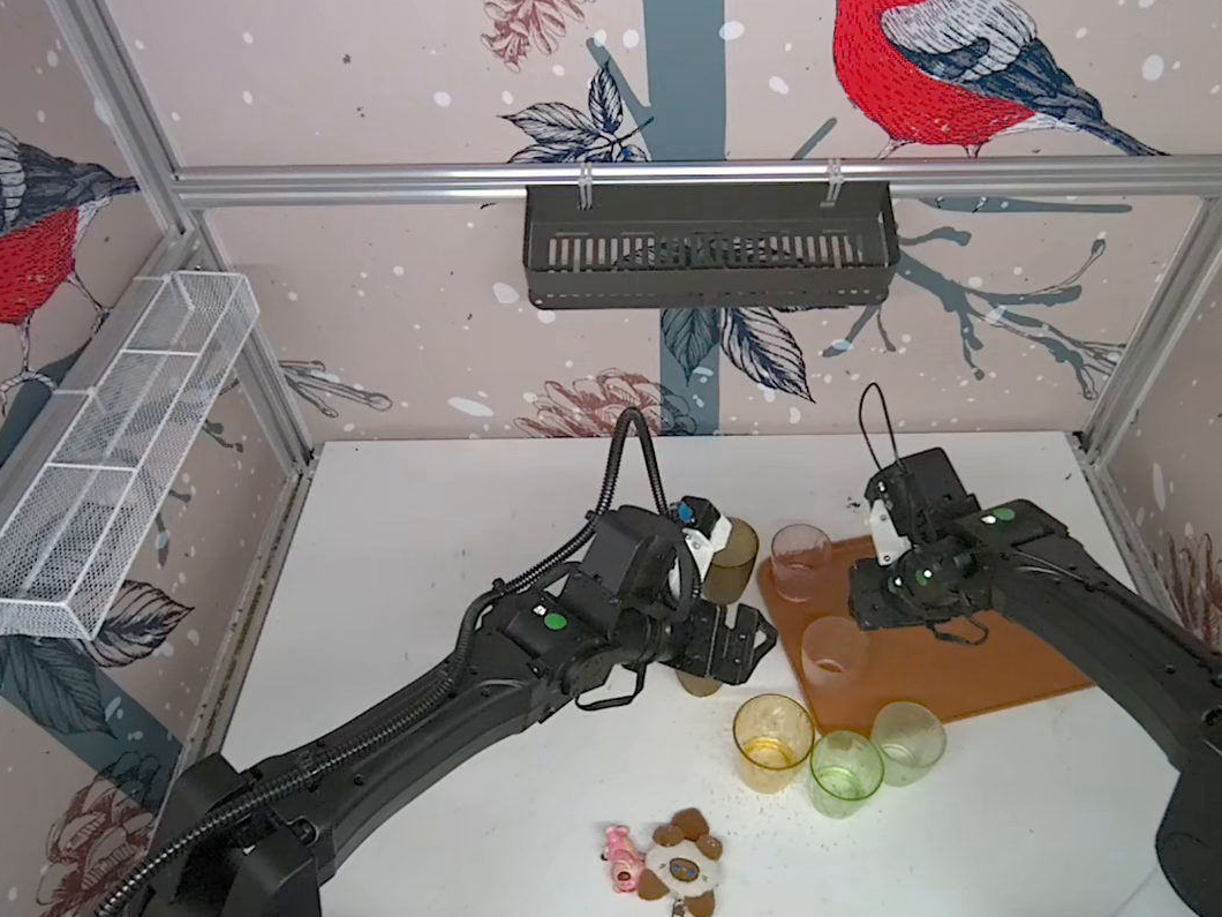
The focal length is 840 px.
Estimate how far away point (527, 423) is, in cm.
124.2
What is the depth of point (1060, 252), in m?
1.040
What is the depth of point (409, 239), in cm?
102.1
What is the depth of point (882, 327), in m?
1.134
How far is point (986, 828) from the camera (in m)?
0.873
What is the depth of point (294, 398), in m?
1.206
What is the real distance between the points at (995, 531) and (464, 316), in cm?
75.7
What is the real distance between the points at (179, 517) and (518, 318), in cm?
48.0
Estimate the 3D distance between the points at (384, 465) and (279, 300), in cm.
26.9
